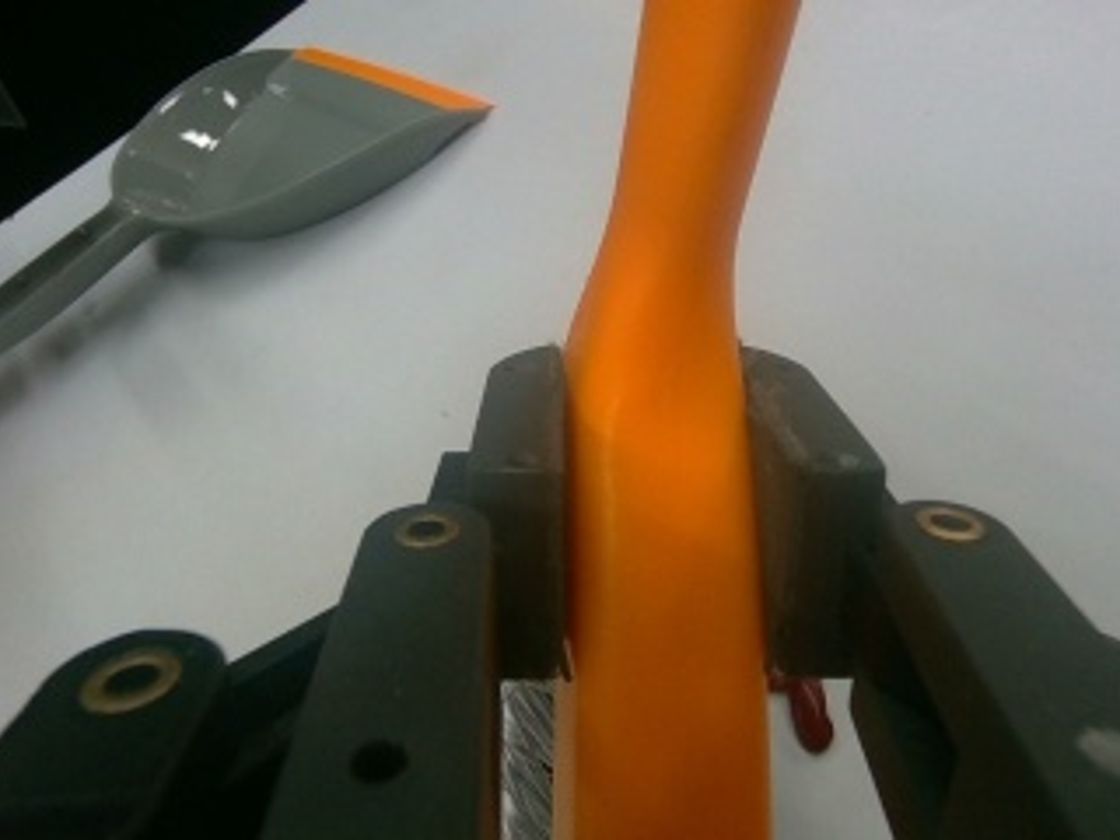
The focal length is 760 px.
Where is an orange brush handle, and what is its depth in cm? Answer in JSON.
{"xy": [663, 712], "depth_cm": 7.7}
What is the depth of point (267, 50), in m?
0.448
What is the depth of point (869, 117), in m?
0.284
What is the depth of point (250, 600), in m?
0.247
